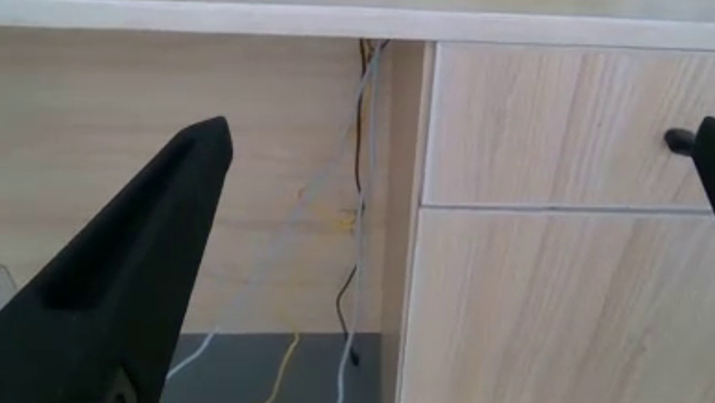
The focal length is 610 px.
Of the surface at (588,60) and the surface at (451,198), the one nearer the lens is the surface at (588,60).
Of the surface at (416,126) and the surface at (150,108), the one nearer the lens is the surface at (416,126).
Of the surface at (520,73) and the surface at (472,187), the one nearer the lens is the surface at (520,73).
The vector from the surface at (451,198) to the surface at (588,60) has a length of 14.2 centimetres.
